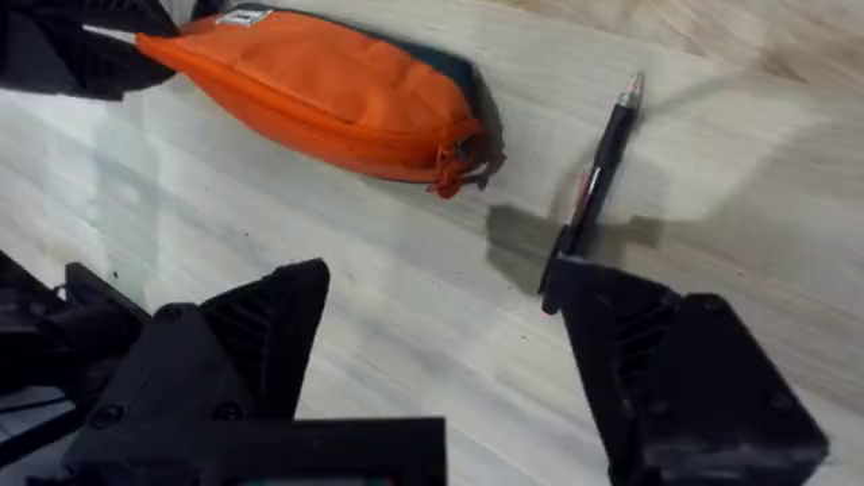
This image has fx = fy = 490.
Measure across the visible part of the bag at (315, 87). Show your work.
Real span ≈ 21.2 cm
Opposite edges: (138, 36), (478, 134)
Span in pixels = √((478 - 138)² + (134 - 36)²) = 354 px
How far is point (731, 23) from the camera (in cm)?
23.4
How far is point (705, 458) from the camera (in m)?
0.10
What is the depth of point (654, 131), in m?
0.26
